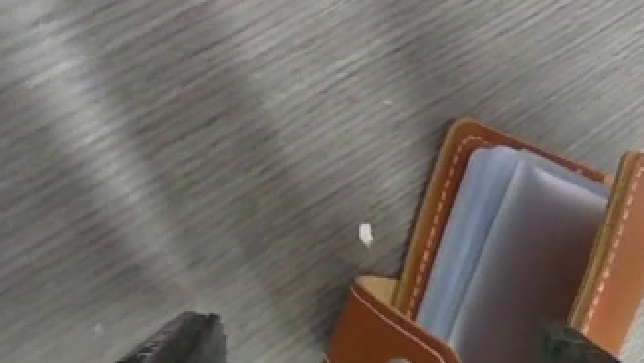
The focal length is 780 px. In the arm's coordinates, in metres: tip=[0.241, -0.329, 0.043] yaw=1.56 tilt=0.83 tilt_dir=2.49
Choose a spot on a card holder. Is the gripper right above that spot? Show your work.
Card holder: pixel (379, 340)
Where the gripper would land: (302, 291)
Offset right in the picture ≈ 0.007 m
Offset up in the picture ≈ -0.007 m
Picture right, in the arm's axes = (cos(yaw), sin(yaw)) = (cos(1.56), sin(1.56)) = (0.011, 1.000)
Picture up, in the arm's axes = (-sin(yaw), cos(yaw)) = (-1.000, 0.011)
Move = offset right * picture right + offset up * picture up = 0.007 * (0.011, 1.000) + (-0.007) * (-1.000, 0.011) = (0.007, 0.007) m
Goal = tip + move = (0.241, -0.329) + (0.007, 0.007) = (0.248, -0.322) m
Distance to move = sqrt(0.007^2 + 0.007^2) = 0.010 m
Lined up (within 0.02 m)? 0.010 < 0.02, so yes
